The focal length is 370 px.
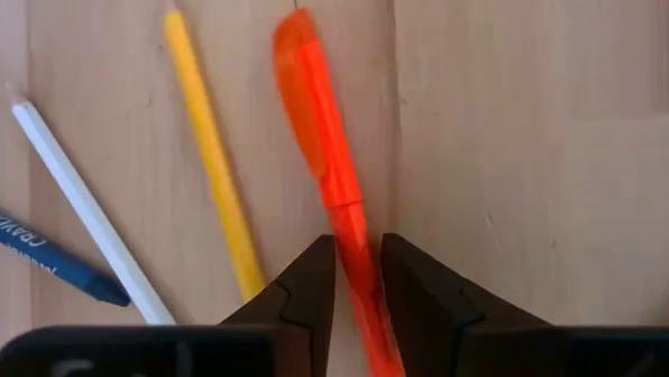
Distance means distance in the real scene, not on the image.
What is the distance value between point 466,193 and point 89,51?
5.18 inches

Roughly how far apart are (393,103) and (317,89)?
0.073ft

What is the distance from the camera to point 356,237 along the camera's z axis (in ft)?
0.335

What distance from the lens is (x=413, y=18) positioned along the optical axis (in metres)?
0.104

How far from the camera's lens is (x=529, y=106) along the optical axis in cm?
9.8

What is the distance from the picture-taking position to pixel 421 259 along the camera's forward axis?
87mm

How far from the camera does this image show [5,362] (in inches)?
1.33

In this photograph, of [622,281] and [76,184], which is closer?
[622,281]

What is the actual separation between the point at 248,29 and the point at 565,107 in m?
0.093

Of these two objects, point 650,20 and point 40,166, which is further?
point 40,166

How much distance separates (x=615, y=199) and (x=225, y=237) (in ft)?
0.359

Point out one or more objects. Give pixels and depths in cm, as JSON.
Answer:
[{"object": "orange stick", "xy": [321, 117], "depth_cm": 10.3}, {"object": "blue stick", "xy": [42, 246], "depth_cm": 12.1}, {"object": "white pencil", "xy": [80, 207], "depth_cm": 11.8}, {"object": "yellow pencil", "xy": [216, 173], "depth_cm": 11.0}]

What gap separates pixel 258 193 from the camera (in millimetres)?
112

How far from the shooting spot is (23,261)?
4.99 inches

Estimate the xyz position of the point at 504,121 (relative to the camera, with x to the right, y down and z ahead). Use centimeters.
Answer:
(4.6, -1.8, 9.9)

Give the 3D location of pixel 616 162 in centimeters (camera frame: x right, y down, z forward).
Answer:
(7.3, -0.7, 9.5)

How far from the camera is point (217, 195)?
11.1cm
